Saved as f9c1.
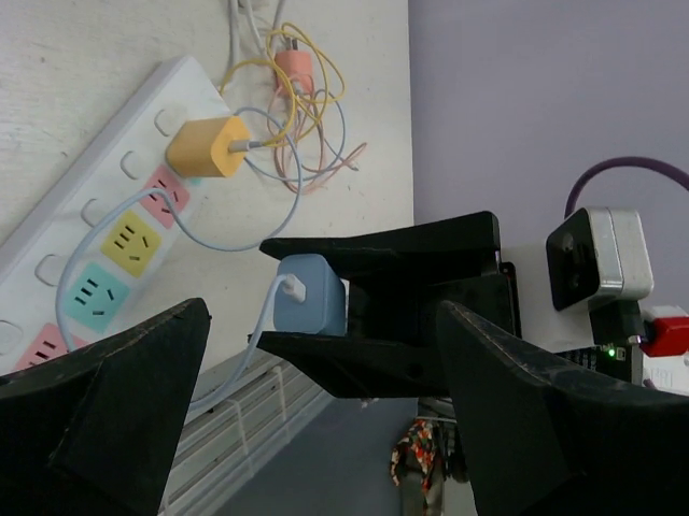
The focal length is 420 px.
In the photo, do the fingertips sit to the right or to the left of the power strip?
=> Right
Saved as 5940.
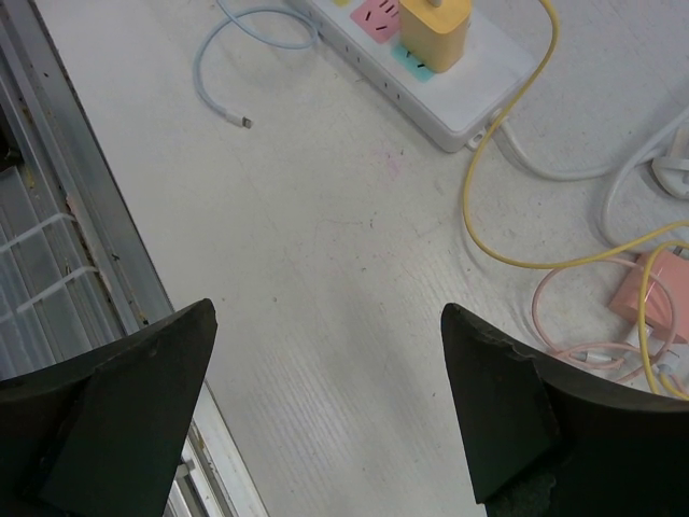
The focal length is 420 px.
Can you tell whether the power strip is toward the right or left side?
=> Right
